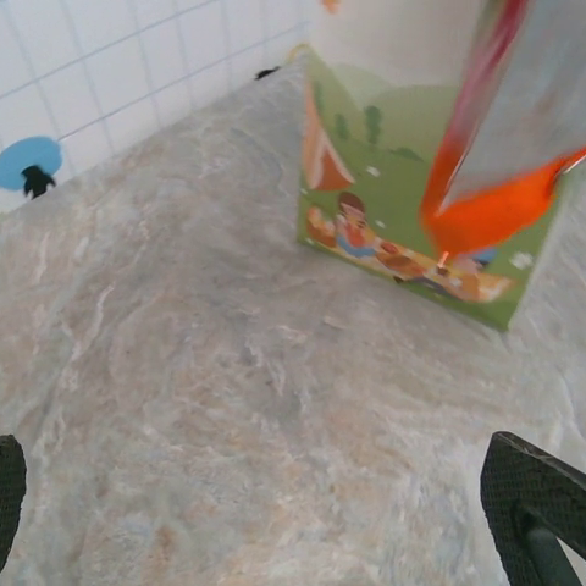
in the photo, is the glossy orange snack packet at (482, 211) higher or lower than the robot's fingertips Higher
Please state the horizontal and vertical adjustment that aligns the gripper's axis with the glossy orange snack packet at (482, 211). Right 15.1 cm and down 2.1 cm
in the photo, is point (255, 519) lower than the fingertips Yes
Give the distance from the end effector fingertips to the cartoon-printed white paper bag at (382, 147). About 28.0 cm
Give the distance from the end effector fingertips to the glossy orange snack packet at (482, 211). About 27.7 cm
